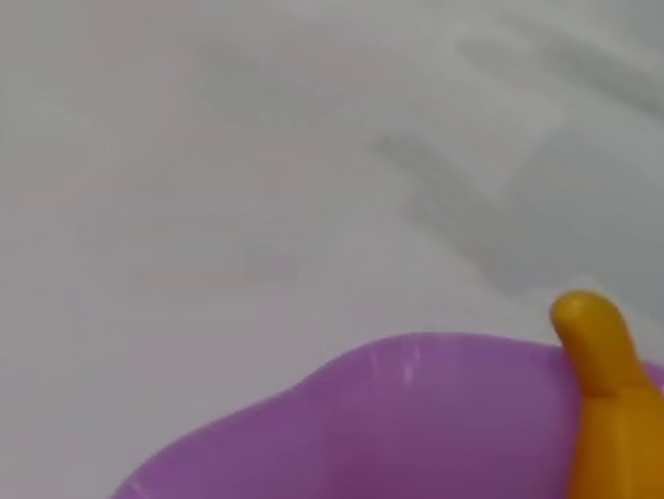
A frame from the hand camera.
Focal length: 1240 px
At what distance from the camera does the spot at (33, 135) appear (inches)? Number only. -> 16.9
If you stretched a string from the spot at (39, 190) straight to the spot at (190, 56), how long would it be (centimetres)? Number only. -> 7.9
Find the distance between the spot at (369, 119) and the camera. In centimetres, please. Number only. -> 44.3
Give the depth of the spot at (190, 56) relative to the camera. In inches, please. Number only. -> 18.0
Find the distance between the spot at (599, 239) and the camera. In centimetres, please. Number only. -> 41.5
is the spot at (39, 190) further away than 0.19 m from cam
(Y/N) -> Y
